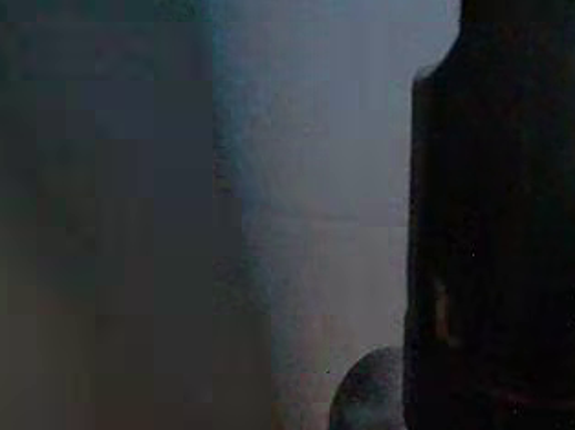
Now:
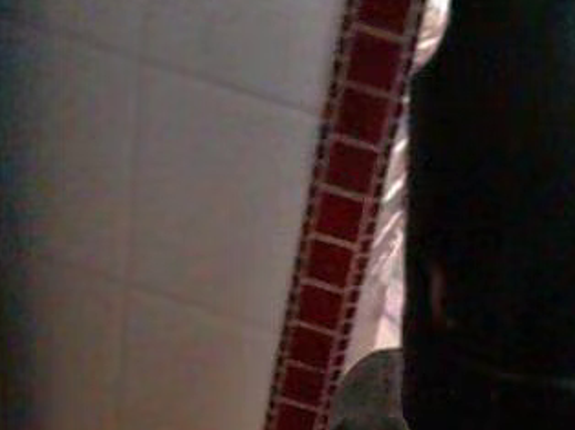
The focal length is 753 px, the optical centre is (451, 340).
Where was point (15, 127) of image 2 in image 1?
[208, 55]
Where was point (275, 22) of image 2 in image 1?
out of view
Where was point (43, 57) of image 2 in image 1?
out of view
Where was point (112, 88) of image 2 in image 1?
out of view
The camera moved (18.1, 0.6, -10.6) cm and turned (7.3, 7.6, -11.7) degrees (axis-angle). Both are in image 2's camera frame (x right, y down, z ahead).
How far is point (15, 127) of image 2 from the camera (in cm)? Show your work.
Same point in image 1: (208, 55)
Lens distortion: small
Corrected for the turn = (208, 55) rotated by (-7.3, -7.6, 11.7) degrees = (161, 96)
Parallax in x = 161 - 15 = 146 px
Pixels from centre = 161 - 451 = -290 px
Depth = (focal length * move right - pixels from centre * move ahead) / parallax = (753 * 18.1 - (-290) * (-10.6)) / 146 = (13629.3 - 3074) / 146 = 10555.3 / 146 = 72.3 cm
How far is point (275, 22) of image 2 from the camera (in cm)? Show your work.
Same point in image 1: out of view, so can't triangulate
Estimated depth ≈ 63.0 cm
